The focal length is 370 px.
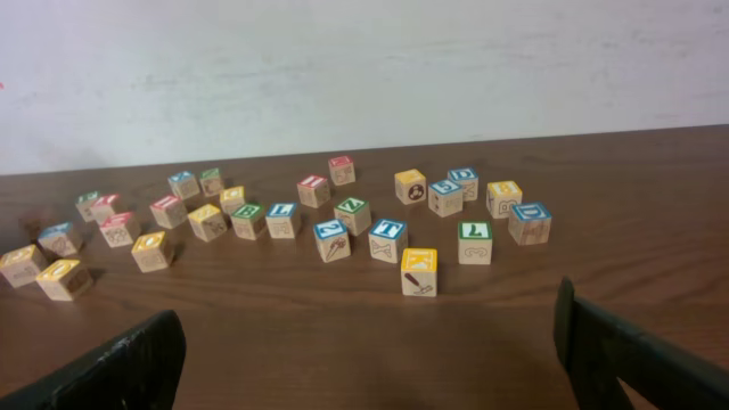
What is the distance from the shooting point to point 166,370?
0.087 metres

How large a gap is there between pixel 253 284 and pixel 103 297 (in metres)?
0.159

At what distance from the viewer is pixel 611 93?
0.538m

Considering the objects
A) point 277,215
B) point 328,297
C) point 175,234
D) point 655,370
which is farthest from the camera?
point 175,234

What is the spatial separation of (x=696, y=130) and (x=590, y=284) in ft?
1.343

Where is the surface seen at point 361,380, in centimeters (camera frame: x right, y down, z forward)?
(0.1, 12.8, 26.5)

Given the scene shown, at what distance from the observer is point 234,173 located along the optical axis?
23.68 inches

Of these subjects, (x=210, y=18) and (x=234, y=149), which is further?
(x=234, y=149)

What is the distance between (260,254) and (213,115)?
0.325m

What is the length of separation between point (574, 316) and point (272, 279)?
0.318 metres

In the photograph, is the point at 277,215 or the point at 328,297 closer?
the point at 328,297

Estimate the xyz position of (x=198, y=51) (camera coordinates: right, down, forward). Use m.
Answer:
(-0.250, -0.234, 0.567)

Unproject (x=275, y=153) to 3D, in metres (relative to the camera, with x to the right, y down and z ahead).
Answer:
(-0.149, -0.088, 0.646)

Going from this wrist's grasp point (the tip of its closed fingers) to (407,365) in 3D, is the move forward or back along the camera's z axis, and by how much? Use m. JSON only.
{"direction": "forward", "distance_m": 0.176}

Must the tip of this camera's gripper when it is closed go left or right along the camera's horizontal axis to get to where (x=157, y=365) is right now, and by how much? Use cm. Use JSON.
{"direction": "left", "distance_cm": 4.6}

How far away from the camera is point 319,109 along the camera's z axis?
1.959 feet

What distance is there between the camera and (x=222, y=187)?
540 millimetres

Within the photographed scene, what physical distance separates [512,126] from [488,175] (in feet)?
0.451

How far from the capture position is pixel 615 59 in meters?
0.514

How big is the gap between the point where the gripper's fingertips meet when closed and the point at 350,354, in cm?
20.7

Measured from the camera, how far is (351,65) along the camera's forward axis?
1.822ft

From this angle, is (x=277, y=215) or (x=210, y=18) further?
(x=210, y=18)

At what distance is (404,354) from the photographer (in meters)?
0.279

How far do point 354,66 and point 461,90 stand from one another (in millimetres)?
166

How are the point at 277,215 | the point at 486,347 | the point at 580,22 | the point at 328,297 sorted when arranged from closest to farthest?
the point at 486,347 < the point at 328,297 < the point at 277,215 < the point at 580,22

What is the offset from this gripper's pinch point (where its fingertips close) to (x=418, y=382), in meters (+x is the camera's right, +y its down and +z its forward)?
(0.041, 0.091, 0.164)

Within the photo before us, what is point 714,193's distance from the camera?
0.402 meters
